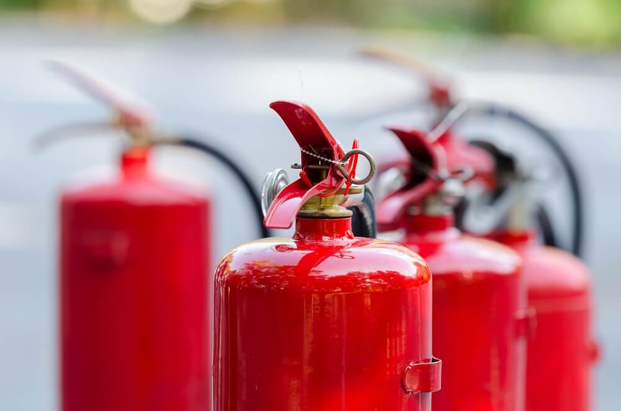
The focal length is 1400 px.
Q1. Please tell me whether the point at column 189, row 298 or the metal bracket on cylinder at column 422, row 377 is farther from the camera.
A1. The point at column 189, row 298.

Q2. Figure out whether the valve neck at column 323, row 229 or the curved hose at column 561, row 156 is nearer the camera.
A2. The valve neck.

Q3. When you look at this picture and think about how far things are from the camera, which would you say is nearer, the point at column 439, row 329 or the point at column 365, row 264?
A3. The point at column 365, row 264.

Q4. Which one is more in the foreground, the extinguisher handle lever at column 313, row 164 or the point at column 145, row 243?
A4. The extinguisher handle lever at column 313, row 164.

